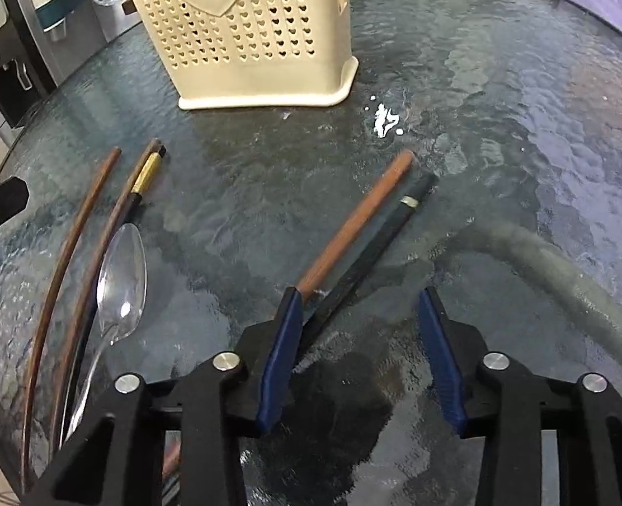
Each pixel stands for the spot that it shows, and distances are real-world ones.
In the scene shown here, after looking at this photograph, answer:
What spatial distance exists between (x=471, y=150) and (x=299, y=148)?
0.321 feet

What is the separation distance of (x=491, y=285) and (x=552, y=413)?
0.078 metres

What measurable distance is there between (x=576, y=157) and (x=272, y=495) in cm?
22.9

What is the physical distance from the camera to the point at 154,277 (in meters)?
0.165

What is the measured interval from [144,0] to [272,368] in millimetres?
218

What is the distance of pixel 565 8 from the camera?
0.839 ft

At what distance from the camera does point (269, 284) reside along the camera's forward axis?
152mm

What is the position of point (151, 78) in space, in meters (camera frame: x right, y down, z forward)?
(-0.167, -0.166, 0.287)

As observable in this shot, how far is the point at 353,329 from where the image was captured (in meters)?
0.135

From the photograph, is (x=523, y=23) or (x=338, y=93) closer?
(x=338, y=93)

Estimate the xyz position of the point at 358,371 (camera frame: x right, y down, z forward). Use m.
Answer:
(0.017, 0.046, 0.126)

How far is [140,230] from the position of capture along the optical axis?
183 mm

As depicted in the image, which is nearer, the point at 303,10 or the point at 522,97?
the point at 303,10

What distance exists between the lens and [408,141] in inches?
7.03

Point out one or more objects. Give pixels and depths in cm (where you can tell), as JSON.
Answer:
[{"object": "brown chopstick", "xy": [359, 221], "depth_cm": 15.1}, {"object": "black chopstick", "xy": [387, 232], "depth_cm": 15.3}, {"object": "glass tabletop", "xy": [555, 137]}]

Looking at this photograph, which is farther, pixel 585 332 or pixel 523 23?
pixel 523 23

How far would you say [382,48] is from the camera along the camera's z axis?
0.773ft

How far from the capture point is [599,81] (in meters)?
0.180
